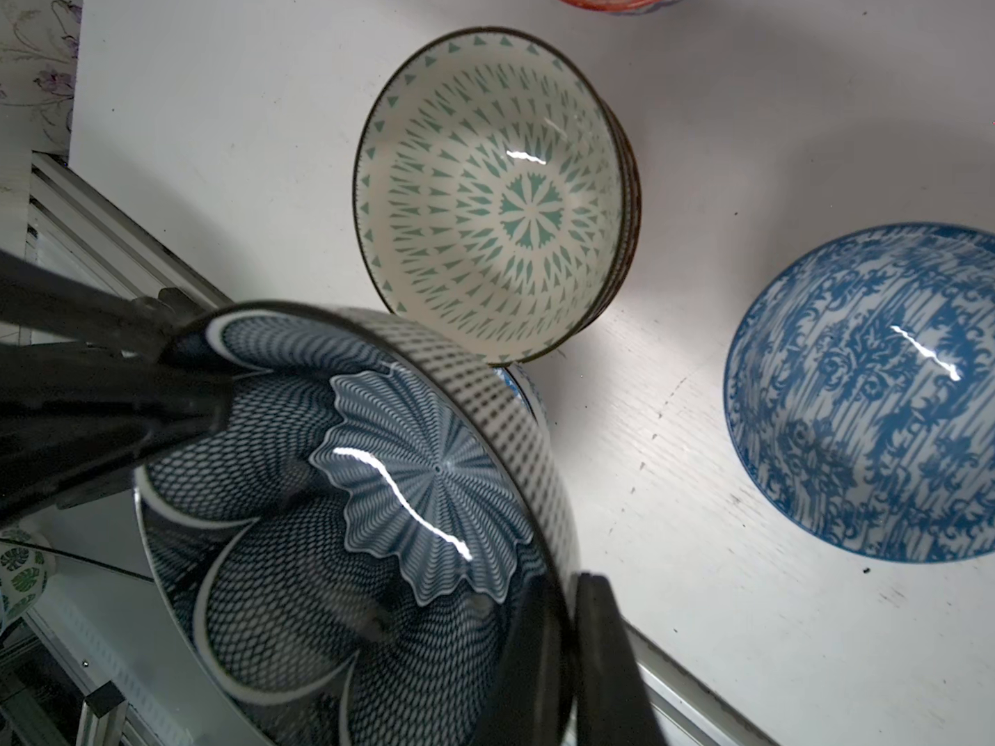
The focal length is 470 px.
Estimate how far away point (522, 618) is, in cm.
8.0
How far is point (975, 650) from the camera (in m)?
0.22
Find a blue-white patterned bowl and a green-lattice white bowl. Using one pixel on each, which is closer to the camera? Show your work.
Blue-white patterned bowl: at (923, 378), depth ≈ 20.2 cm
Green-lattice white bowl: at (496, 172), depth ≈ 22.3 cm
Comparison: 20.2 < 22.3
Answer: blue-white patterned bowl
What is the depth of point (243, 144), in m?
0.34
